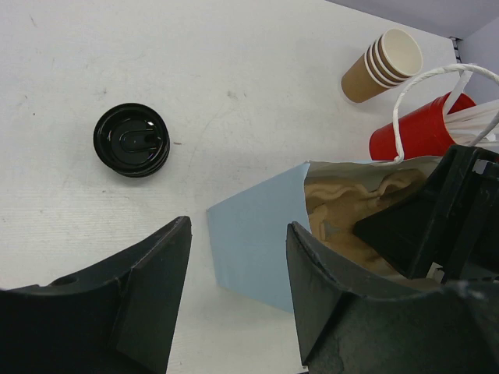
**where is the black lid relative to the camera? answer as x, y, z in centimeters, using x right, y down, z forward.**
(-15.1, -7.2, 39.3)

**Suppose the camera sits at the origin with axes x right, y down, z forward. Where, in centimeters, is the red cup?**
(28.7, -8.8, 49.1)

